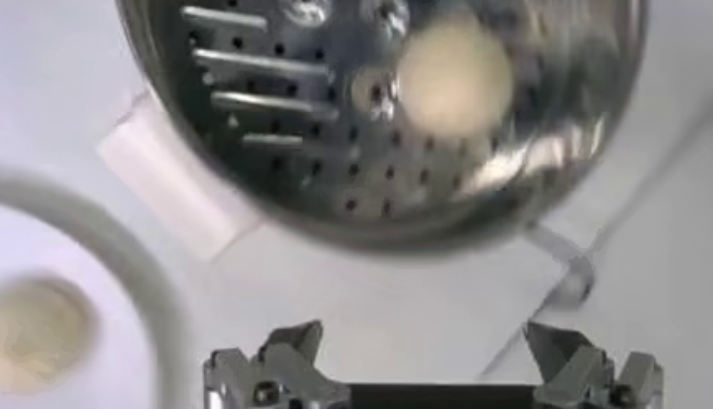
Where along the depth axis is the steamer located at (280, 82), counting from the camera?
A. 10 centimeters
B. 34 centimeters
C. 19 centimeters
B
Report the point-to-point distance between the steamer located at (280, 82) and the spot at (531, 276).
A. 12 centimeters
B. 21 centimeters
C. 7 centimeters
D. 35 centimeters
D
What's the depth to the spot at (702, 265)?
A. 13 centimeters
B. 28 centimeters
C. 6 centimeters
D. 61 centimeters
D
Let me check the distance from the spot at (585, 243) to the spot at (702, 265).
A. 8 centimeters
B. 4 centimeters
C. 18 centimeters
C
